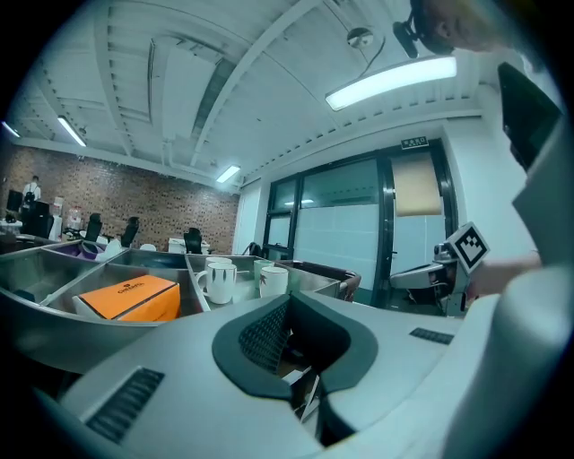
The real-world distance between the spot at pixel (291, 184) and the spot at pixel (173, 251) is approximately 3.29 metres.
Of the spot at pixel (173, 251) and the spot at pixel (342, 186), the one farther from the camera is the spot at pixel (173, 251).
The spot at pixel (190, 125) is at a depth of 1.39 metres.
